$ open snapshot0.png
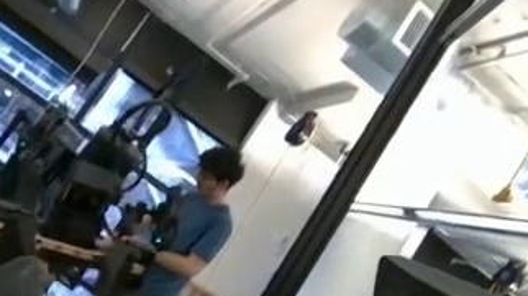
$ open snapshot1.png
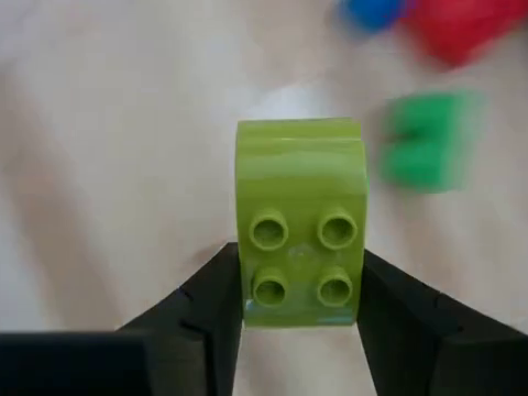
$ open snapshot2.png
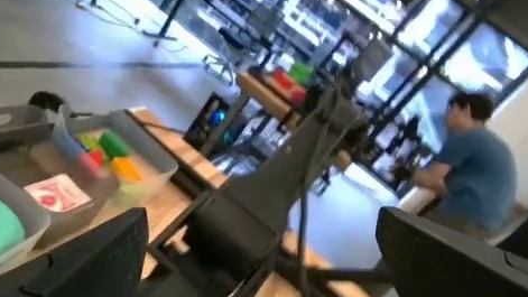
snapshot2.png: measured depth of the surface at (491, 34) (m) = 4.09
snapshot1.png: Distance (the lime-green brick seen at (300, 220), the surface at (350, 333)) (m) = 0.19
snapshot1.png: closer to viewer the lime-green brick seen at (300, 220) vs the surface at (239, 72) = lime-green brick seen at (300, 220)
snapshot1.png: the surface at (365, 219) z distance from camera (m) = 0.08
